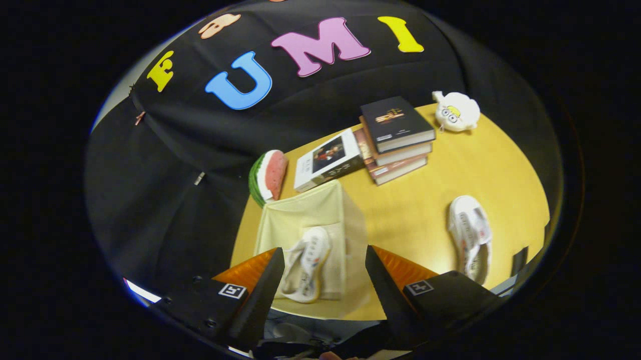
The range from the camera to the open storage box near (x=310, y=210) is 0.359 m.
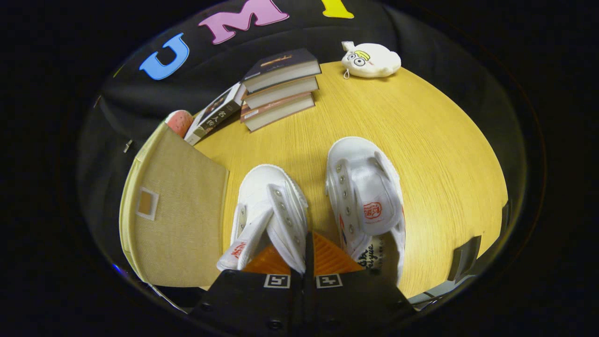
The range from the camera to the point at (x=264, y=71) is 0.246 m.
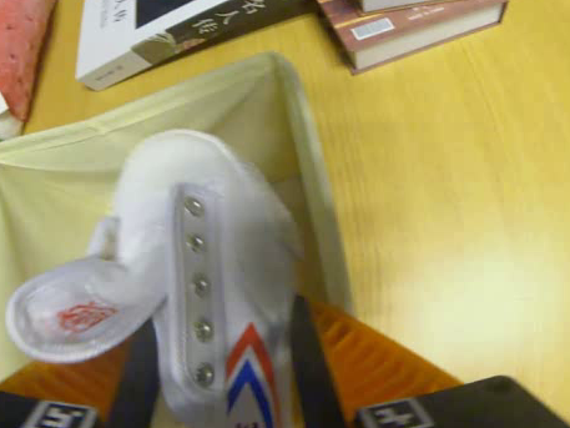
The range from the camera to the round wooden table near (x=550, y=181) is 0.298 m.
